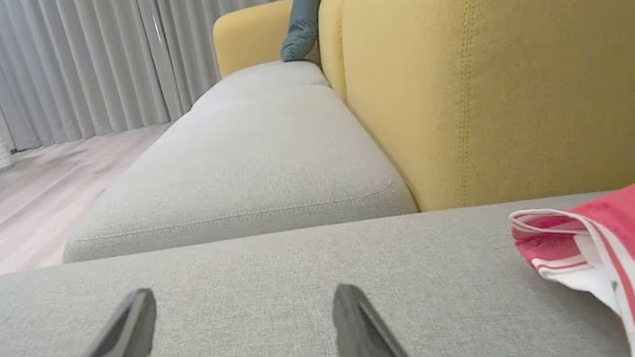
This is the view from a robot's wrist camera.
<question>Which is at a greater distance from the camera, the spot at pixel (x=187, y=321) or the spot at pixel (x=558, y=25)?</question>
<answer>spot at pixel (x=558, y=25)</answer>
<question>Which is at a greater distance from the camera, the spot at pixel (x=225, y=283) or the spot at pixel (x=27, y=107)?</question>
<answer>spot at pixel (x=27, y=107)</answer>
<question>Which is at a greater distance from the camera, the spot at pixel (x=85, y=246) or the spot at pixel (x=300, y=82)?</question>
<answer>spot at pixel (x=300, y=82)</answer>
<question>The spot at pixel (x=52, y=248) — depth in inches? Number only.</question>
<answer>59.5</answer>
